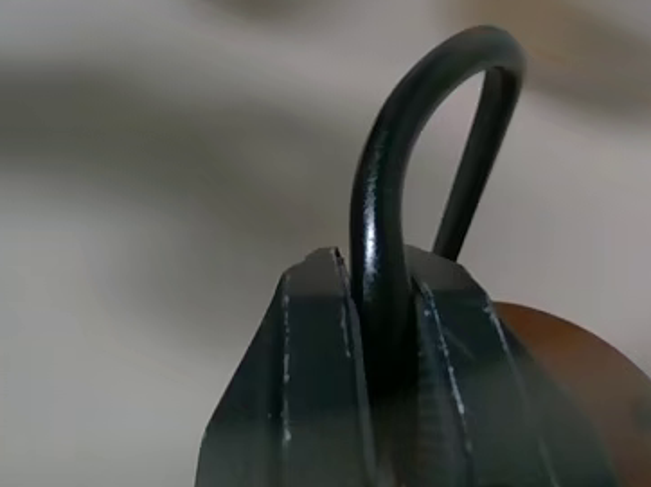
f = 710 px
Input: Looking at this photo, is the point at <247, 426> farther from the camera than the point at <506, 45>? Answer yes or no.
Output: no
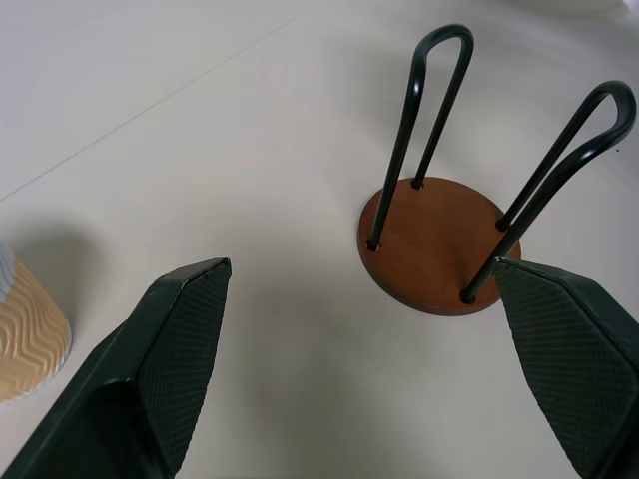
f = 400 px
Input: Looking at this photo, is the point at <385, 241> farther from the camera than the point at <268, 51>? Answer yes or no.
Output: no
